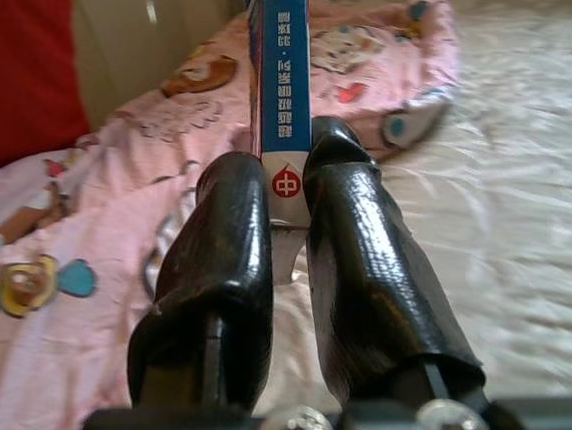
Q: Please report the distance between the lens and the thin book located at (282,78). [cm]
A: Roughly 9.2 cm from the viewpoint.
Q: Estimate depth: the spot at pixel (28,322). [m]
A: Around 0.379 m.
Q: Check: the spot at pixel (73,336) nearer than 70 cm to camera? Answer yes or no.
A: Yes
